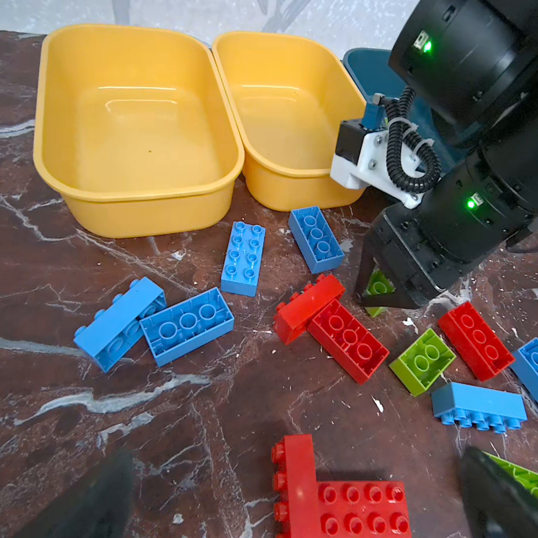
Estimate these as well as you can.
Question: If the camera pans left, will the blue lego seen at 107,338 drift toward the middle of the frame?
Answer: yes

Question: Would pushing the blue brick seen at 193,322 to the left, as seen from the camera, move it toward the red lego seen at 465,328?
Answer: no

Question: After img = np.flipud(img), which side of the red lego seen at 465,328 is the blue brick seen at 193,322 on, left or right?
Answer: left

